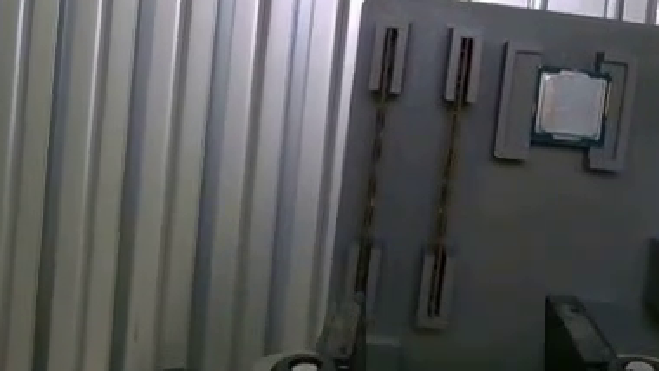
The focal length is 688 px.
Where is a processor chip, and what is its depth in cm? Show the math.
Location: (572, 106)
Opposite edges: (536, 102), (607, 111)
Span in the image = √((607 − 536)² + (111 − 102)²) = 72 px
True span ≈ 3.5 cm
Depth = focal length × true span ÷ span in the image = 688 × 3.5 ÷ 72 = 33.4 cm
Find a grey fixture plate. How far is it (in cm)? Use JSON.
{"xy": [545, 252], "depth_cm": 34.7}
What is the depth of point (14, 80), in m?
0.345
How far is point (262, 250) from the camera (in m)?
0.351
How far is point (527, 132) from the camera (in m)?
0.333
